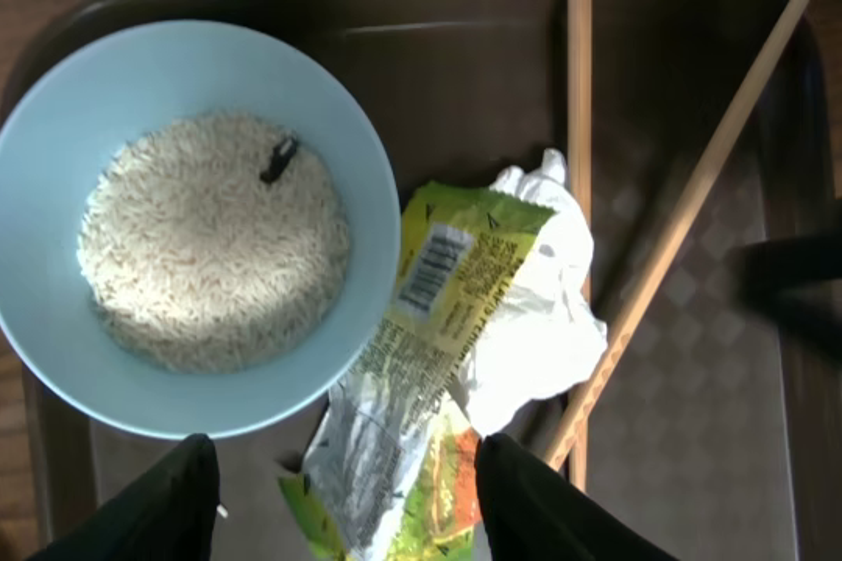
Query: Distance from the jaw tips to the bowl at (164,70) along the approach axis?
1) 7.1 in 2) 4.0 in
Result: 2)
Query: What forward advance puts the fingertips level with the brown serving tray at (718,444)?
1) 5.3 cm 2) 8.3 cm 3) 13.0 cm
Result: 2)
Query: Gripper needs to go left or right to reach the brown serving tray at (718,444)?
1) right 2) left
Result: 1)
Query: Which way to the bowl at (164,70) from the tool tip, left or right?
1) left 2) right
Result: 1)
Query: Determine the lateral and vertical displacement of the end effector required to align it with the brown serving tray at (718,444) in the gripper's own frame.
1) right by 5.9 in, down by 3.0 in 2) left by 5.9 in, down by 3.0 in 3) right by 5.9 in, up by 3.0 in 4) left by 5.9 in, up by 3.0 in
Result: 1)
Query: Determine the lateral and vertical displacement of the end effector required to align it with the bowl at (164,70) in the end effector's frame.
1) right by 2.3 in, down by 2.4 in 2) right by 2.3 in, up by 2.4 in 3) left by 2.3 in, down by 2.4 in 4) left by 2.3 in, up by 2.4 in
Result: 4)
